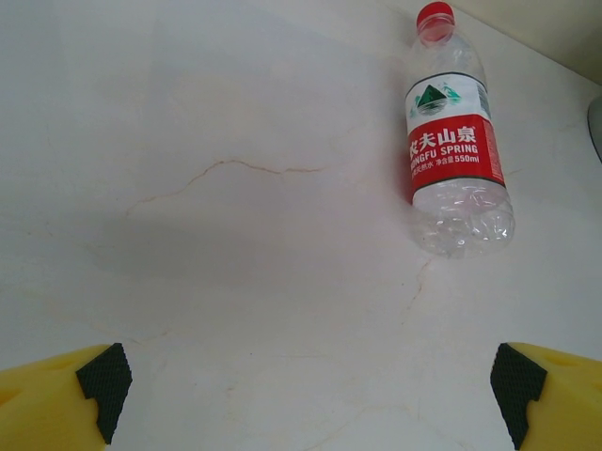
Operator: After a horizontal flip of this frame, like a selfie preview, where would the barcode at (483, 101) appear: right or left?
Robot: Left
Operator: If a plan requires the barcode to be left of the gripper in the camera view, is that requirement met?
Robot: No
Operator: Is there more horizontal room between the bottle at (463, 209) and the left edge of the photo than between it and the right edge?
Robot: Yes
